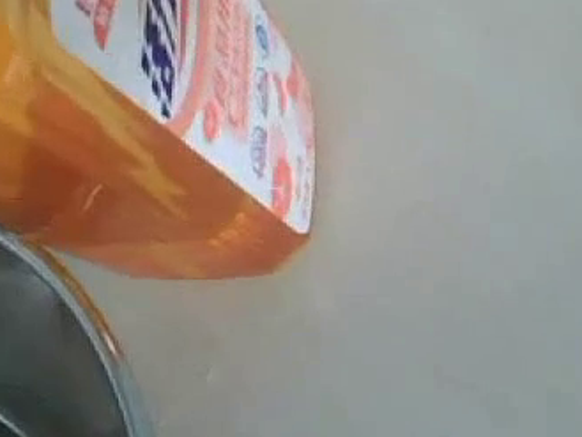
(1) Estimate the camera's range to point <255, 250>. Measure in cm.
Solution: Its depth is about 28.5 cm.
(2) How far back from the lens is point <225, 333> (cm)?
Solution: Approximately 31.4 cm.
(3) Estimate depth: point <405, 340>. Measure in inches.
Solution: 11.6 in, roughly.
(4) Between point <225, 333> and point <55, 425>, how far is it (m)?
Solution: About 0.066 m, straight-line.
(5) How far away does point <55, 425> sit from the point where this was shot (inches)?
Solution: Point <55, 425> sits about 12.4 in away.
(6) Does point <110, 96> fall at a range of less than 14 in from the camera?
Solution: yes
